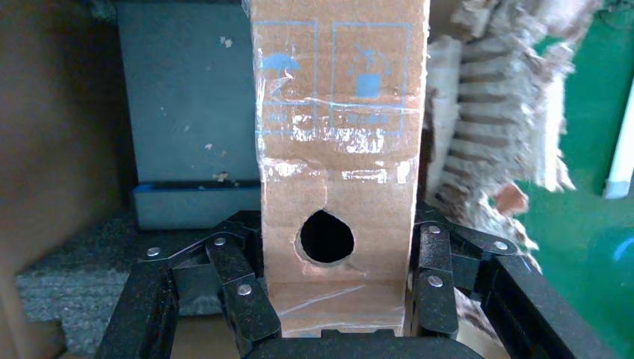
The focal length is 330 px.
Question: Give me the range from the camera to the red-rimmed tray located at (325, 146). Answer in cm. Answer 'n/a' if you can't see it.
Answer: n/a

Question: What distance separates the box located at (340, 143) from the camera in cm? Answer 'n/a' if you can't see it.
Answer: 10

